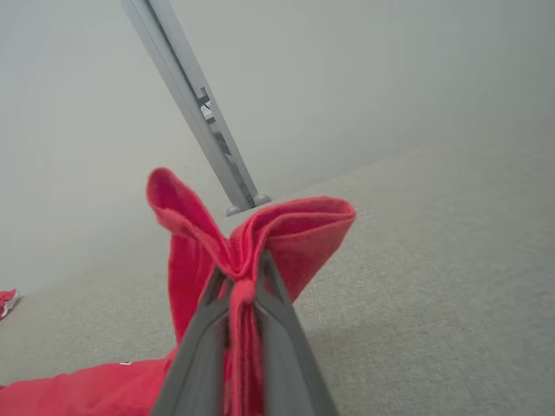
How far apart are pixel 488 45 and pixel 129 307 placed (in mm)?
724

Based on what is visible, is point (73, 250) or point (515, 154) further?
point (73, 250)

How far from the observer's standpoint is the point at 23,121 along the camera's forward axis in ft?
1.86

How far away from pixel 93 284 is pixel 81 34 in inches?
17.82

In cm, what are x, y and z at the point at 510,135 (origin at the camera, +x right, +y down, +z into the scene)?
(23.9, -7.3, 33.4)

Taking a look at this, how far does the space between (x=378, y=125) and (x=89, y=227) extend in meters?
0.73

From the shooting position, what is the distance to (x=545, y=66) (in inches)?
23.79

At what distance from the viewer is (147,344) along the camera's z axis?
23.9 centimetres

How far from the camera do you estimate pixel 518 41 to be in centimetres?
58.0

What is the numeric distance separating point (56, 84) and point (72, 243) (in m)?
0.41

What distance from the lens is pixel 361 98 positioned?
0.61 m

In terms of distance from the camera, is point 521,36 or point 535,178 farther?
point 521,36

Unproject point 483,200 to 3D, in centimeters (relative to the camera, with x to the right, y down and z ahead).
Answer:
(16.7, -0.5, 26.0)

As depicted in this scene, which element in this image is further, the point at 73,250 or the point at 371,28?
the point at 73,250

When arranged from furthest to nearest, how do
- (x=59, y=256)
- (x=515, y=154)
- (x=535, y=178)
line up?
(x=59, y=256)
(x=515, y=154)
(x=535, y=178)

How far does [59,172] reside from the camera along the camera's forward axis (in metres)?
0.63

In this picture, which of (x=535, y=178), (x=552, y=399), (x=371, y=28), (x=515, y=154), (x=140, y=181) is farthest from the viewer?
(x=140, y=181)

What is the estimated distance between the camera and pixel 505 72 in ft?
1.99

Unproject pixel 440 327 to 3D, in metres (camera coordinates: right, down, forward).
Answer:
(0.095, 0.071, 0.178)

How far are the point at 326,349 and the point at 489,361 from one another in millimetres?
84

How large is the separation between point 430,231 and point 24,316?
537 mm

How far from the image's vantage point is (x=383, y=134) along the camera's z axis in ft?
2.15

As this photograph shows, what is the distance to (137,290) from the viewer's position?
32.3 cm
